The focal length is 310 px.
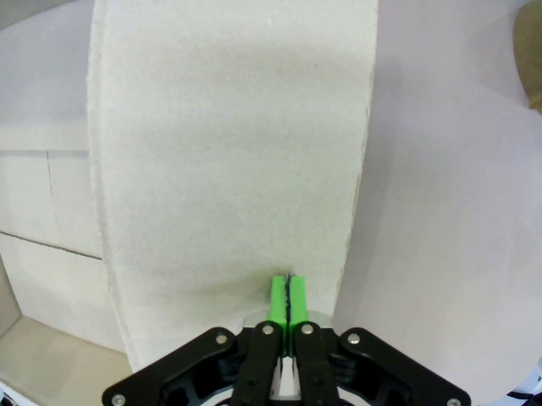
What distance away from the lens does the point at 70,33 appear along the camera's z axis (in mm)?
170

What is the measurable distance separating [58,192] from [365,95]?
251 millimetres

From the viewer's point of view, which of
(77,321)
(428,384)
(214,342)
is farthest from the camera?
(77,321)

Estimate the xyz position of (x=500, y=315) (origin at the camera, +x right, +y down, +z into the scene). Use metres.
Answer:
(0.237, 0.109, 0.236)

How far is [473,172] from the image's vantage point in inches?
7.55

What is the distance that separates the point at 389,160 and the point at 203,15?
15.2 centimetres

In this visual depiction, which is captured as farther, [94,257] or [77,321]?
[77,321]

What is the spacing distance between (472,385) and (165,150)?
41.9cm

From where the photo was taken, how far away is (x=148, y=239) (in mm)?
118

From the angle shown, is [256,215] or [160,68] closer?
[160,68]

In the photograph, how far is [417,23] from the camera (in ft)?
0.52

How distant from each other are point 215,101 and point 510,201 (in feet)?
0.79

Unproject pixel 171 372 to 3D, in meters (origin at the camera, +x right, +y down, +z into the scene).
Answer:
(-0.031, 0.050, 0.080)

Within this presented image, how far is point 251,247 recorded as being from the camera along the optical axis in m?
0.13

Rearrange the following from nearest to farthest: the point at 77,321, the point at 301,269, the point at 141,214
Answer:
the point at 141,214 < the point at 301,269 < the point at 77,321

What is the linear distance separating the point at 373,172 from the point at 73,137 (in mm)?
230

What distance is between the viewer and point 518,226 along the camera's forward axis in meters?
0.20

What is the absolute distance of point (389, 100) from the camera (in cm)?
18.1

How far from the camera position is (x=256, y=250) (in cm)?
12.9

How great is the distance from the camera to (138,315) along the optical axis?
0.13 metres

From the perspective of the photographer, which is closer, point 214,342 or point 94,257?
point 214,342

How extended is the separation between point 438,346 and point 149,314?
27.1 cm

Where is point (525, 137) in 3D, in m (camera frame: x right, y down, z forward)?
(0.205, -0.059, 0.177)
